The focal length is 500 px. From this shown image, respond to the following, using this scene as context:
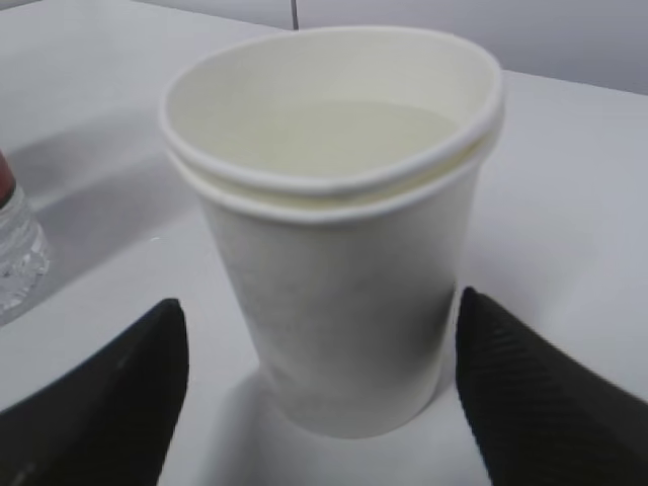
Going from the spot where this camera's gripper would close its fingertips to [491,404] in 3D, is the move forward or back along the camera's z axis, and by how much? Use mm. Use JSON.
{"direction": "back", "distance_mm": 21}

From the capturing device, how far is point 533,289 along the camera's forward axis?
0.536 ft

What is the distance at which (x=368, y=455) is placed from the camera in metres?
0.129

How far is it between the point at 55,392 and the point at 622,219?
0.191 m

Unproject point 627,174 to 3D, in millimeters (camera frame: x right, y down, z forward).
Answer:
(128, -21, 213)

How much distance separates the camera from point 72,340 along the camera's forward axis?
0.166 m

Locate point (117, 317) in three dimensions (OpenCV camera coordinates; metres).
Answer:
(-0.073, 0.032, 0.174)

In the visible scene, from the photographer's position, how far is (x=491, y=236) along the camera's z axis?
0.615 ft

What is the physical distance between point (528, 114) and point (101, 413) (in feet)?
0.840

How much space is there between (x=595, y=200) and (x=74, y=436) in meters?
0.197

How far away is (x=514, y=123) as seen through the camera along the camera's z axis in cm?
26.2

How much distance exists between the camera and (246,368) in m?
0.154

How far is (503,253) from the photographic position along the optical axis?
0.179 metres

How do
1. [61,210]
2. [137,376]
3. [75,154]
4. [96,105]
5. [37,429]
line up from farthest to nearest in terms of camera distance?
[96,105]
[75,154]
[61,210]
[137,376]
[37,429]

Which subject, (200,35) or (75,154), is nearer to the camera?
(75,154)

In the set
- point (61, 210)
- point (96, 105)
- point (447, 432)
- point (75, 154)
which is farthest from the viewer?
point (96, 105)

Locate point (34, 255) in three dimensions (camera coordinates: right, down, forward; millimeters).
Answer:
(-117, 12, 201)

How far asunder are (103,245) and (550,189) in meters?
0.188

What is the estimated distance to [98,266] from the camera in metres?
0.197

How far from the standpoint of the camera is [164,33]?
48.1 cm

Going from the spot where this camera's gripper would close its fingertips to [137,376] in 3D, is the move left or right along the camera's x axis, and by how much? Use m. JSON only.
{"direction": "left", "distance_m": 0.033}

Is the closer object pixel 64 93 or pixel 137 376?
pixel 137 376

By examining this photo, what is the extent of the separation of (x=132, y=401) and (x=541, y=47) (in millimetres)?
344

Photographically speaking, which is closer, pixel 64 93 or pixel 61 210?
pixel 61 210

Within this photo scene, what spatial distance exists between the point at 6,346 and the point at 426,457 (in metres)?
0.138

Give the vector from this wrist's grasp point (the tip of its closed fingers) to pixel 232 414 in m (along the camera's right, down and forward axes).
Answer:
(-0.025, 0.028, 0.020)

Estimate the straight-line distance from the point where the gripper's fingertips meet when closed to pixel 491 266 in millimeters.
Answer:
80
